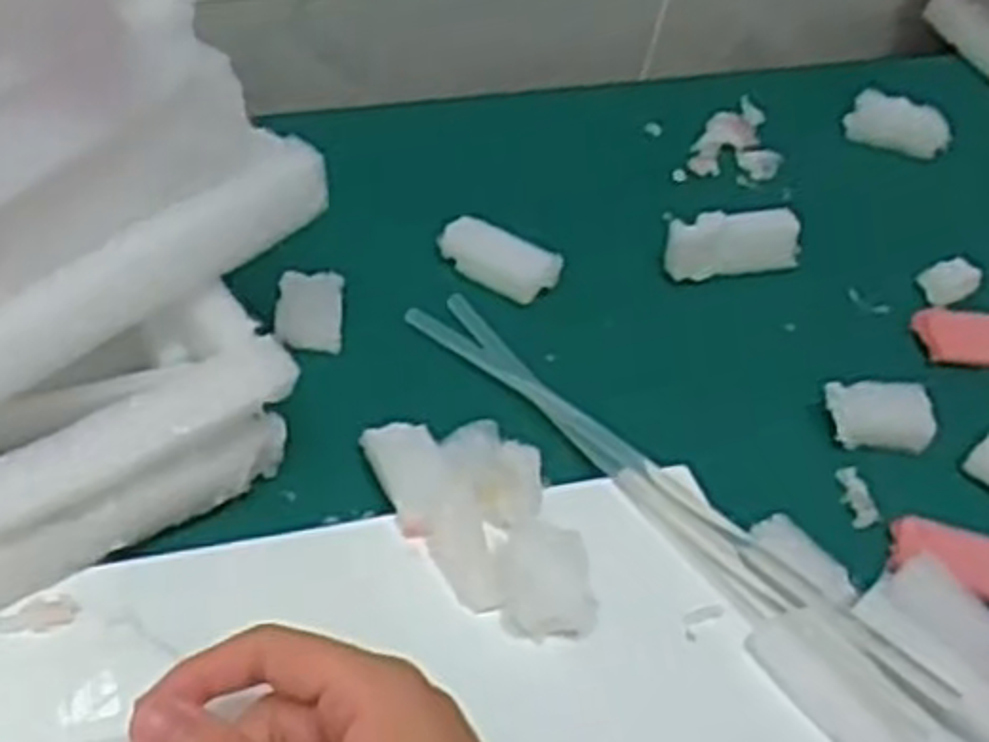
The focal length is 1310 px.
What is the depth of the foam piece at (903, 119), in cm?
74.6
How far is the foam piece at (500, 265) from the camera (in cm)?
63.5
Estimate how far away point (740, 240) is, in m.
0.64
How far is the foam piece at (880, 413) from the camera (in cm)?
57.3
